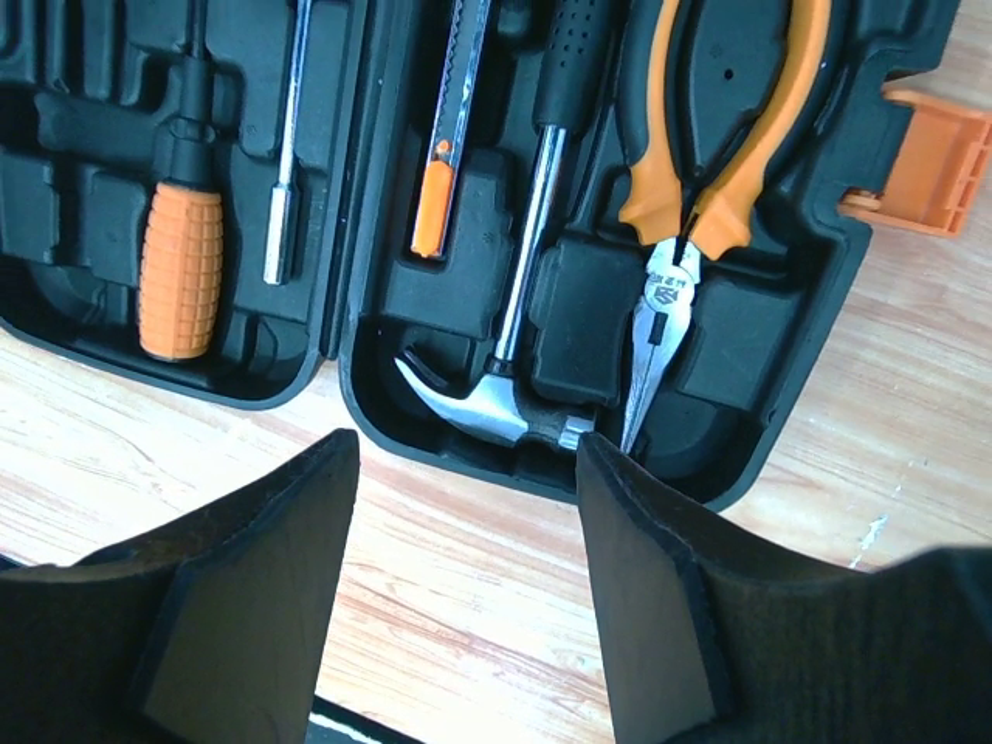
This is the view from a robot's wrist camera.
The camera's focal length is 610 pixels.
To bring the screwdriver seen at (183, 231) toward the hammer seen at (498, 411), should the gripper drag it rightward in the image?
yes
If the picture were mirrored top-to-bottom, would the hammer seen at (498, 411) then sit nearer the bottom edge than the orange-handled pliers seen at (718, 225)?
no
As the wrist camera sees it, which direction, left or right, takes the gripper away from contact with the screwdriver seen at (183, 231)?
right
If a cloth were dragged sideways across the view toward the left, which would be the final one it met, the hammer seen at (498, 411) or the orange-handled pliers seen at (718, 225)?
the hammer
After turning the picture upside down, would the hammer seen at (498, 411) end up nearer the bottom edge than the orange-handled pliers seen at (718, 225)?
no
Counting pixel columns from the left edge, does the case seen at (90, 70) come before the middle column?
yes
